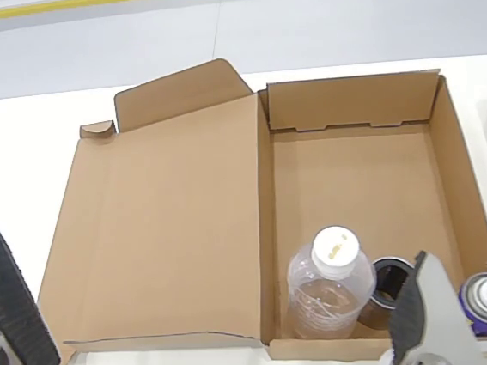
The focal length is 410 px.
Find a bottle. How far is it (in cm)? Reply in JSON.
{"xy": [332, 278], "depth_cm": 28.3}
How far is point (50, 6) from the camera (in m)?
2.268
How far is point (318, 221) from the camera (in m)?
0.485
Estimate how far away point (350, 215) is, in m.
0.481
